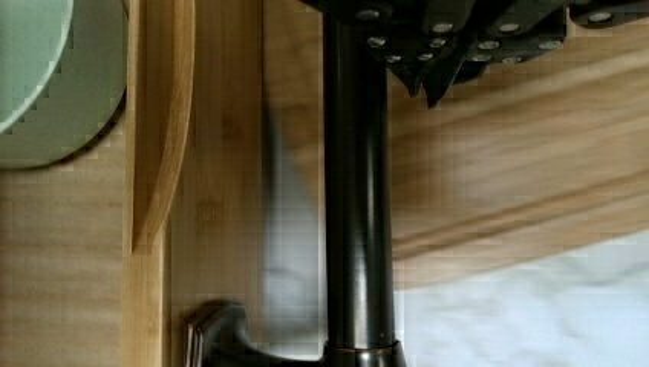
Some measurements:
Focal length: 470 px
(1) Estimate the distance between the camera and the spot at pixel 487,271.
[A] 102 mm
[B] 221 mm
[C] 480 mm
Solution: [B] 221 mm
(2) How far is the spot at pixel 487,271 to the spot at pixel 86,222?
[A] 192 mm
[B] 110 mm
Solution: [A] 192 mm
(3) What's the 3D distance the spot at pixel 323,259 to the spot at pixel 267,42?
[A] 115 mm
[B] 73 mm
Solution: [A] 115 mm
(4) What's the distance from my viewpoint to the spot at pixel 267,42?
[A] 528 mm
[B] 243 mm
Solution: [B] 243 mm
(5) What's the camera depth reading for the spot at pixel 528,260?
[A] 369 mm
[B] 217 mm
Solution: [B] 217 mm
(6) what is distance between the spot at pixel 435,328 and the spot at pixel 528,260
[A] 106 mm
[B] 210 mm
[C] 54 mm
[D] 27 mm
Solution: [C] 54 mm
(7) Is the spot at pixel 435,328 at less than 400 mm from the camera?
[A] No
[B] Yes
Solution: [B] Yes
